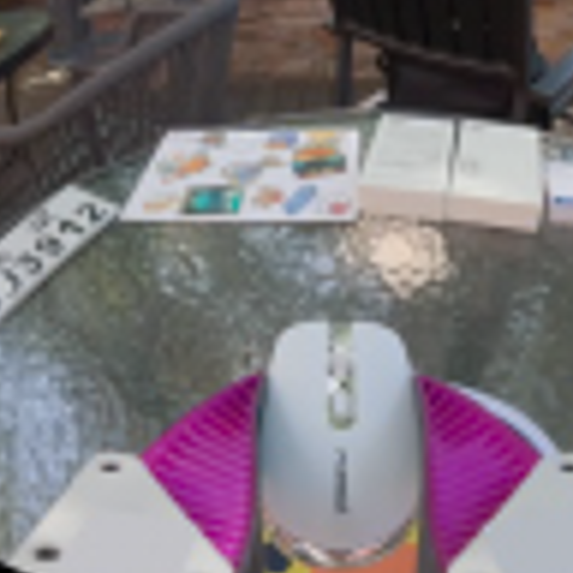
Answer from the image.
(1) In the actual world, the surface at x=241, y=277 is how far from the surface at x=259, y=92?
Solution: 196.3 cm
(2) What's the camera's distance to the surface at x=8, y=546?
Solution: 25.5 cm
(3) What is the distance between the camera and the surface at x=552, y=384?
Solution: 29.8 cm
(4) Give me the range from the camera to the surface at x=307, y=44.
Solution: 209.4 cm
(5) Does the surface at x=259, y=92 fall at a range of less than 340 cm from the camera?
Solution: Yes
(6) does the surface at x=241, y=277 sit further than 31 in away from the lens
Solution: No
